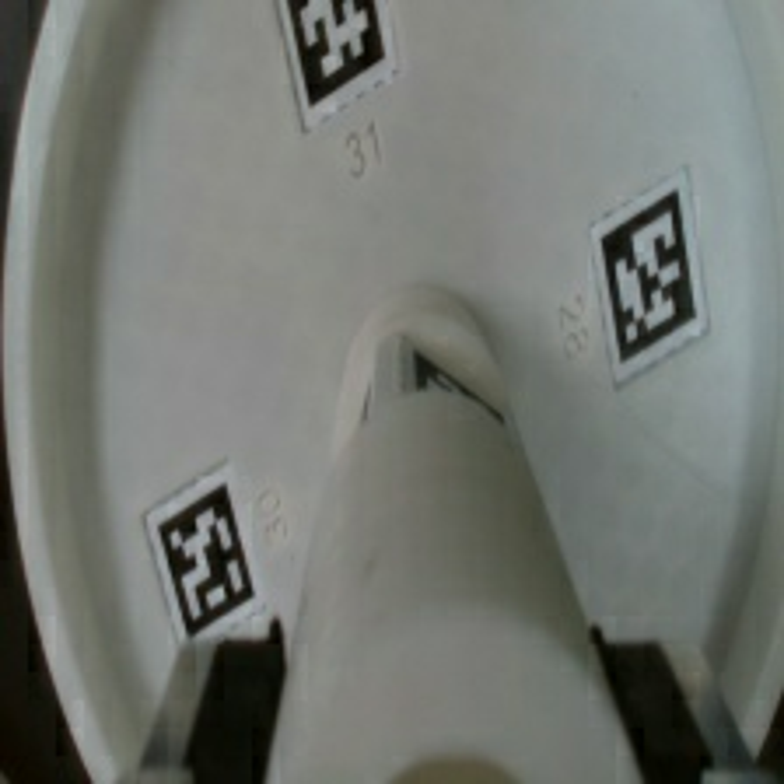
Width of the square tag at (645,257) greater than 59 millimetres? no
